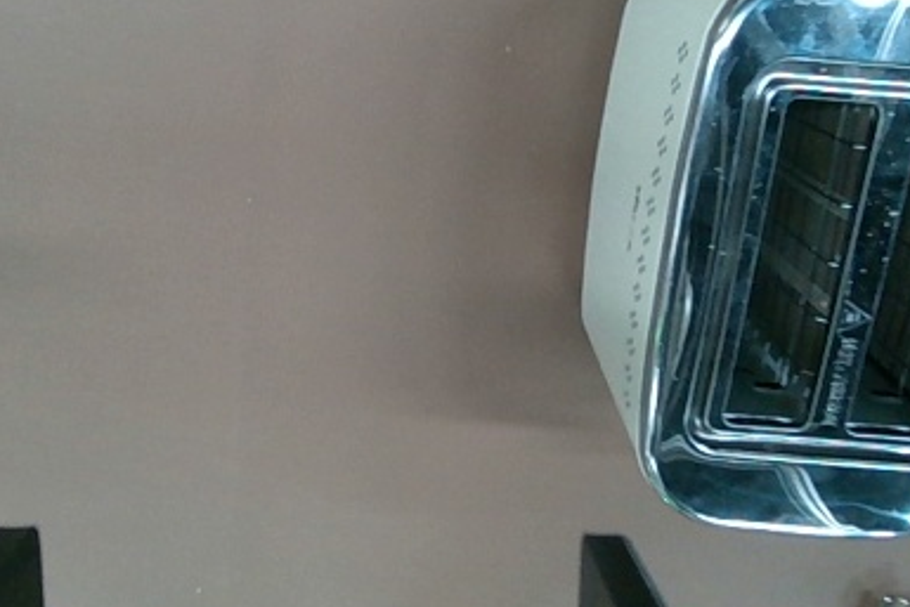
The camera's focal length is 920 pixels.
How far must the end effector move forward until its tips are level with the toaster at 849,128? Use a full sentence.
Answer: The forward offset of the toaster at 849,128 from the gripper's fingertips along the approach axis is 0.20 metres.
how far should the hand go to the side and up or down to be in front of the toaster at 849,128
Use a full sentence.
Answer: The lateral and vertical move bringing the gripper in line with the toaster at 849,128 is 0.20 metres right and 0.07 metres up.
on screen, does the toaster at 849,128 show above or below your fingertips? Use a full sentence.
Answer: The toaster at 849,128 appears above the fingertips in the picture.
